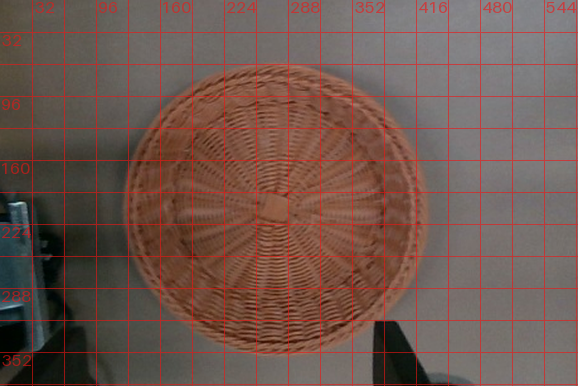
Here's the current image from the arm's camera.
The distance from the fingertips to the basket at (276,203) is 13.9 in.
